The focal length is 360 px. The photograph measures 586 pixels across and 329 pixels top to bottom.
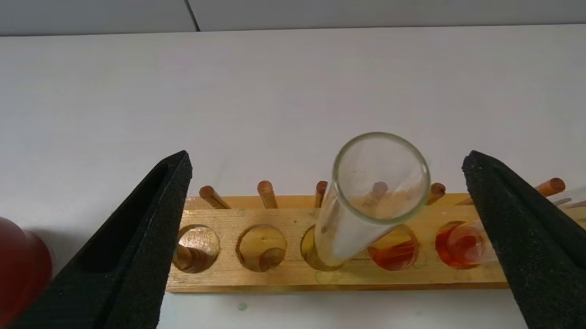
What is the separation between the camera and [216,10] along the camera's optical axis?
0.305 m

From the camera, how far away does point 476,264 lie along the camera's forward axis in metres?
0.157

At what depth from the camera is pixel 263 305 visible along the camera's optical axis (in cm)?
23.8

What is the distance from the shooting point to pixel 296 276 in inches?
6.31

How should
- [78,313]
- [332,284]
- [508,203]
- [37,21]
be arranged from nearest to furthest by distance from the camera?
1. [78,313]
2. [508,203]
3. [332,284]
4. [37,21]

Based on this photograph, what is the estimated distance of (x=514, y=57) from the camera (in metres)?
0.303

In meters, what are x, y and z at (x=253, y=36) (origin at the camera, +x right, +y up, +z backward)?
(-0.035, 0.114, -0.324)

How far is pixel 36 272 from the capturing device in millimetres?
232

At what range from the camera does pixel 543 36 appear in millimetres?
309

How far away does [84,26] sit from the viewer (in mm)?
324

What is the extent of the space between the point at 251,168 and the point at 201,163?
0.127 feet

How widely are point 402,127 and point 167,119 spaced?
7.45 inches

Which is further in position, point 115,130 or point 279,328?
point 115,130

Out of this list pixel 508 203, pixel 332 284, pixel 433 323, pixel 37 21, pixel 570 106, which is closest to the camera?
pixel 508 203

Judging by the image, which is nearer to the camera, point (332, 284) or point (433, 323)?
point (332, 284)

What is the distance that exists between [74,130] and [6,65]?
0.336ft

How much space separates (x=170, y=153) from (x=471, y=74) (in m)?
0.254

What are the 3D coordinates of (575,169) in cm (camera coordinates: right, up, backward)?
(21.1, -0.4, -26.3)

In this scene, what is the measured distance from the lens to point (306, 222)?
0.167 metres

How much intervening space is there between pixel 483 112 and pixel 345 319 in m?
0.192

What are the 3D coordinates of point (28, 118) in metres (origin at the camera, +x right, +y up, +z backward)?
(-0.220, 0.039, -0.303)

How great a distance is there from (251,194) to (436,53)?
198 mm

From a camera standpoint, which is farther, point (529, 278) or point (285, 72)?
point (285, 72)
